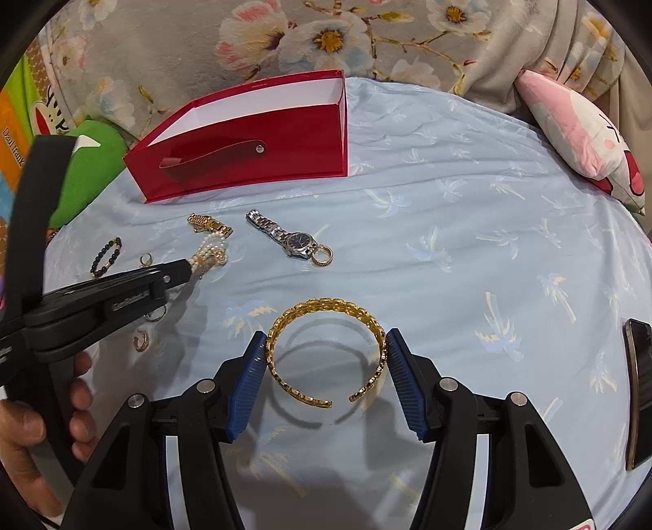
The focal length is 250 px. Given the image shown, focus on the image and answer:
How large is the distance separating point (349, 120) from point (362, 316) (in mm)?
409

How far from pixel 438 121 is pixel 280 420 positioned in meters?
0.502

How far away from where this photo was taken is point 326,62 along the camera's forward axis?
17.02 inches

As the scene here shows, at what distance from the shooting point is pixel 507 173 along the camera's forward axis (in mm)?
280

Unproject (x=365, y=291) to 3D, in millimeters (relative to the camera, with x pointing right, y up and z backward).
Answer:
(27, -12, -180)

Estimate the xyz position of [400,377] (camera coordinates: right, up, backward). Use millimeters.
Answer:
(28, -40, -89)

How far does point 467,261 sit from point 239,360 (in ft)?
0.605

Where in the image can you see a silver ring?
(157, 315)

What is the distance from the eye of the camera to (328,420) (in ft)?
0.415

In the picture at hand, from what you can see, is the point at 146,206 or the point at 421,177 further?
the point at 146,206

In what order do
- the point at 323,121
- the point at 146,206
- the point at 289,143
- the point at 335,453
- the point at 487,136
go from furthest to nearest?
the point at 487,136 > the point at 146,206 > the point at 289,143 > the point at 323,121 > the point at 335,453

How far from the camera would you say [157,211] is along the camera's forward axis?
28.6cm

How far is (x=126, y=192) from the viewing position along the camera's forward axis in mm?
362

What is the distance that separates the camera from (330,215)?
23.7 centimetres

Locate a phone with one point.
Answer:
[637, 391]

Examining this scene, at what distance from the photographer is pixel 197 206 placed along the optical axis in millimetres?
277

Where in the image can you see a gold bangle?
(326, 347)

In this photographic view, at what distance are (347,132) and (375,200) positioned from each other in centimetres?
19.6

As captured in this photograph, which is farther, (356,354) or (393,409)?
(356,354)

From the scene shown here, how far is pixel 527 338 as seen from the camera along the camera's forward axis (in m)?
0.139
